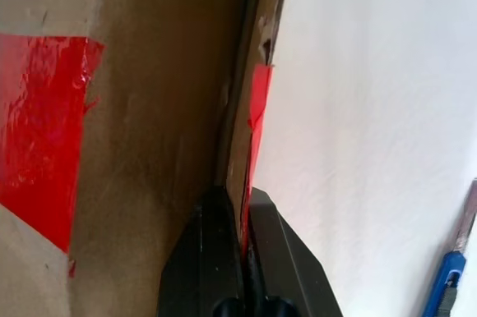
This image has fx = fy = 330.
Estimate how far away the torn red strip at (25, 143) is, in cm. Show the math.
Real size ~ 4.8 cm
Endpoints: (13, 212), (44, 37)
Size in the image = sqrt((44 - 13)**2 + (212 - 37)**2) = 178 px
Distance = focal length * real size / size in the image = 330 * 4.8 / 178 = 8.9 cm
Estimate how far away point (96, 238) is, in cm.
8.3
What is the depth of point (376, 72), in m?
0.164
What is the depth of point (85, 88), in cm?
7.8
